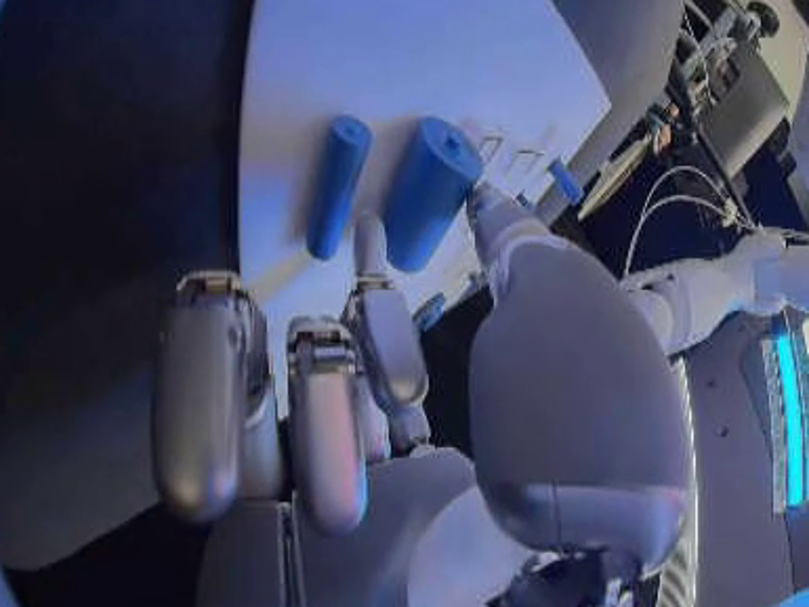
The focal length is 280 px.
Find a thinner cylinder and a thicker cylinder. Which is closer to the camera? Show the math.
Thinner cylinder: at (339, 185), depth: about 9.1 cm
Thicker cylinder: at (427, 190), depth: about 12.4 cm
Comparison: 9.1 < 12.4
Closer: thinner cylinder
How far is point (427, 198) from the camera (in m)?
0.127
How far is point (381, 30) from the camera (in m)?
0.075
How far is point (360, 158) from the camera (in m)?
0.088
